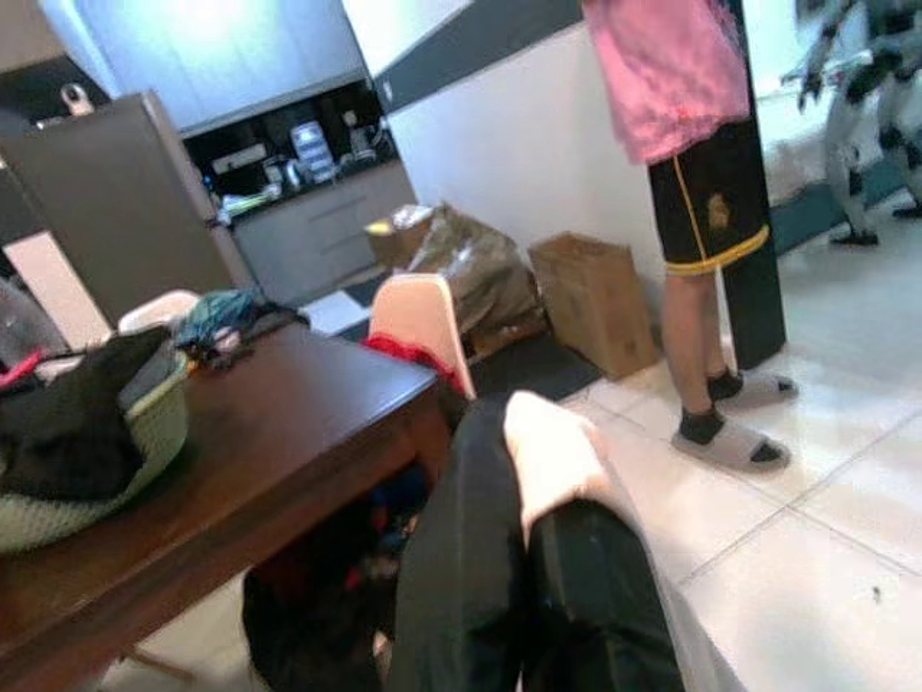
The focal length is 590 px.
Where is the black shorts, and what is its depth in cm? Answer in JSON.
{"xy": [709, 188], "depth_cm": 114.7}
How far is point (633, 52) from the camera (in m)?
1.096
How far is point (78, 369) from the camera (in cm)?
59.0
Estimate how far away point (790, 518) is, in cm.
125.5
